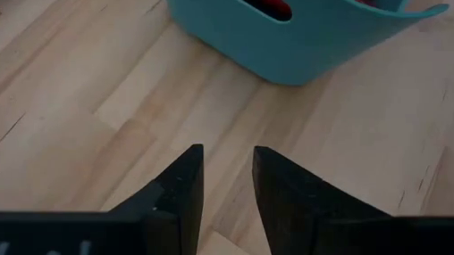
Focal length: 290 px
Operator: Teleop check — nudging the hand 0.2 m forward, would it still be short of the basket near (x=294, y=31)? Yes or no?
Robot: no
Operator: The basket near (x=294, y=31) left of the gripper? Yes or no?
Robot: no
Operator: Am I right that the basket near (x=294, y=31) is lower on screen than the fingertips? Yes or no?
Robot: no
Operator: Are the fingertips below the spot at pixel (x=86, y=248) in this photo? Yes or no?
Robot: no
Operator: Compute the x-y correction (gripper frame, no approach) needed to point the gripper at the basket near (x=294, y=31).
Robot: right by 0.042 m; up by 0.041 m
